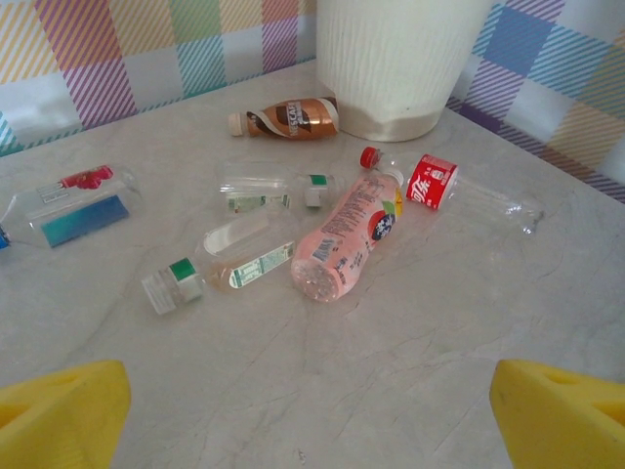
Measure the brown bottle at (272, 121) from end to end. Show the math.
True span: about 16.5 cm
Endpoints: (228, 124), (338, 117)
Span in pixels = sqrt((338 - 228)^2 + (124 - 117)^2) = 110 px
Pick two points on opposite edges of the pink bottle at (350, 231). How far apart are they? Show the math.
True span: about 5.9 cm
Endpoints: (331, 213), (371, 250)
Span in pixels = sqrt((371 - 331)^2 + (250 - 213)^2) = 54 px
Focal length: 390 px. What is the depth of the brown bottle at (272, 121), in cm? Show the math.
Depth = focal length * true span / span in pixels = 390 * 16.5 / 110 = 58.5 cm
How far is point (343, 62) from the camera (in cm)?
55.2
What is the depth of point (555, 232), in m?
0.52
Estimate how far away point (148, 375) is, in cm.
34.1
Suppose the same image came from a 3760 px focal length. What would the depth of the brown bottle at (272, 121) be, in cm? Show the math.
Depth = focal length * true span / span in pixels = 3760 * 16.5 / 110 = 564.0 cm
